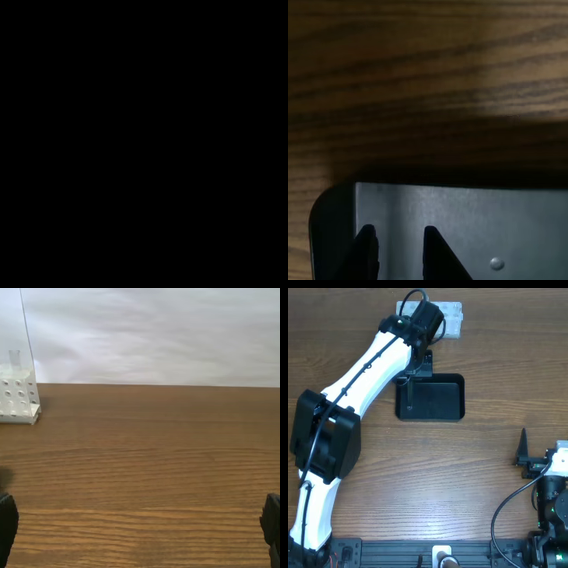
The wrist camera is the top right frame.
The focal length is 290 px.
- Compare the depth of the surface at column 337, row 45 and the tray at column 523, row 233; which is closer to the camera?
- The surface at column 337, row 45 is closest.
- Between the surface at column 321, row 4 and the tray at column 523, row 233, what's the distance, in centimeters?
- Somewhere around 16.1 centimeters.
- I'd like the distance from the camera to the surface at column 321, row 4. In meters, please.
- About 0.138 meters.
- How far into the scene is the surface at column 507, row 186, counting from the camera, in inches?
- That's 6.4 inches.
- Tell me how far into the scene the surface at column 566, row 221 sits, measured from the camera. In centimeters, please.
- Depth: 16.7 centimeters.
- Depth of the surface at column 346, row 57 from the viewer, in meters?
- Looks like 0.144 meters.
